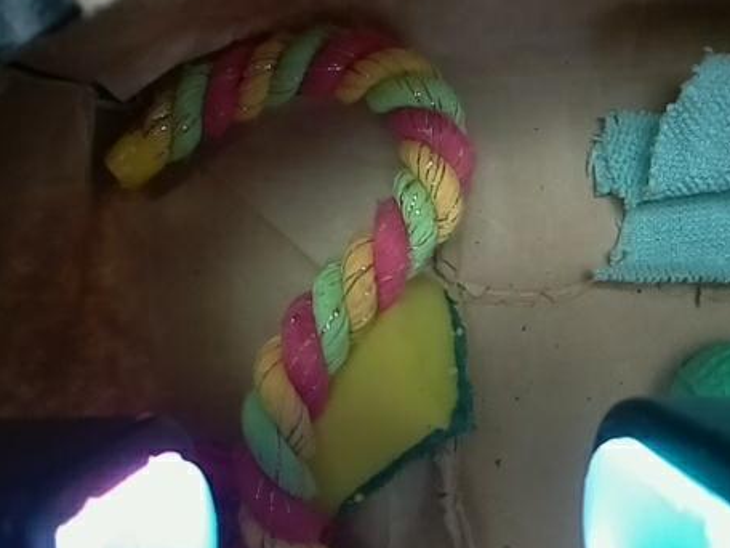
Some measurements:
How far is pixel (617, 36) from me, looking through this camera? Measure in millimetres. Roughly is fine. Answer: 147
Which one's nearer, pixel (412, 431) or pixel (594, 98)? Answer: pixel (412, 431)
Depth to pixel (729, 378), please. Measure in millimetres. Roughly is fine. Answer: 132
